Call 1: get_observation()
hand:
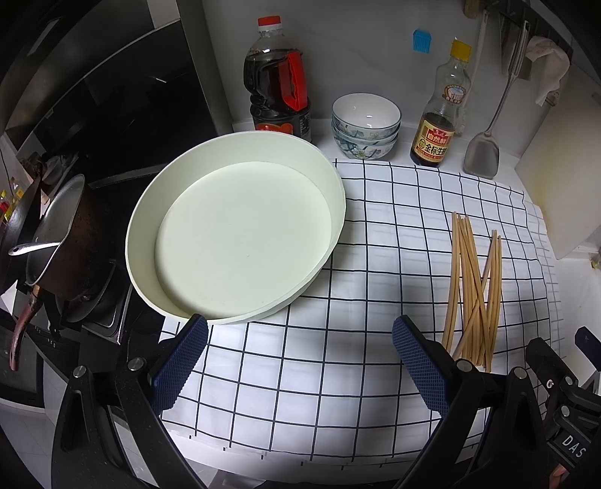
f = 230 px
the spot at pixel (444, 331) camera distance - 0.242 m
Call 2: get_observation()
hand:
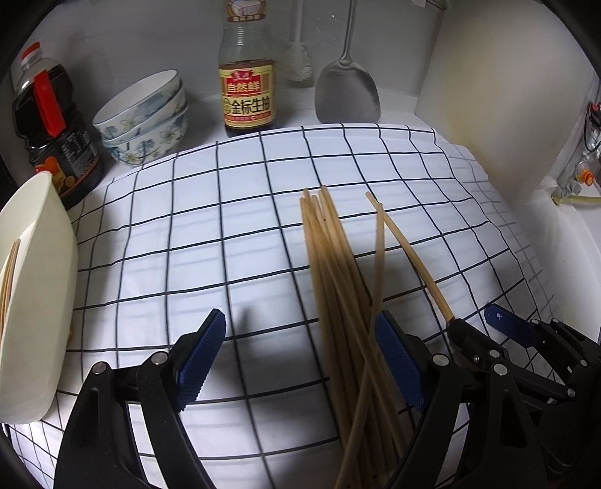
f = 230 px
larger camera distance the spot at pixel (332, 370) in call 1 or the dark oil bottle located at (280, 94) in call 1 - the dark oil bottle located at (280, 94) in call 1
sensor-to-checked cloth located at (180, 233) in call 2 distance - 0.175 m
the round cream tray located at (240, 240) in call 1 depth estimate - 0.295 m
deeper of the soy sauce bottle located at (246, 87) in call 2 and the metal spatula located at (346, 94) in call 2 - the metal spatula
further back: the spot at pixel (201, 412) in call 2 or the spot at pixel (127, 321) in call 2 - the spot at pixel (127, 321) in call 2
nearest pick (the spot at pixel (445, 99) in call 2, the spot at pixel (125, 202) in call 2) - the spot at pixel (125, 202) in call 2
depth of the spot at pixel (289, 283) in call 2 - 0.157 m
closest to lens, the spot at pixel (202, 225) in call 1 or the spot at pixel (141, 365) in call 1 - the spot at pixel (141, 365) in call 1
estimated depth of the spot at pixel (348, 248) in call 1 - 0.307 m
